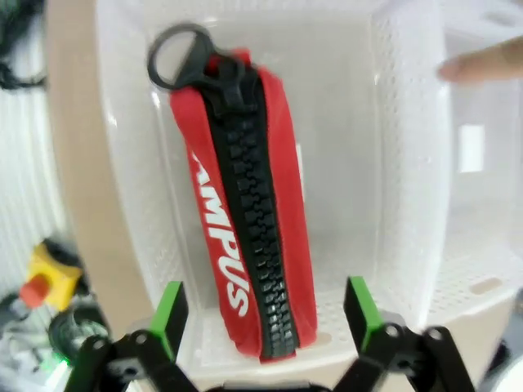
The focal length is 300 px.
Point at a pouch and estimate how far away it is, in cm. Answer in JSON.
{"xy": [246, 205], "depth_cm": 14.7}
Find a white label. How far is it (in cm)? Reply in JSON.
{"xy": [473, 147], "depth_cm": 25.6}
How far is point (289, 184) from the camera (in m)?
0.162
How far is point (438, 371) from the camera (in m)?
0.070
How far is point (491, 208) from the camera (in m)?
0.282
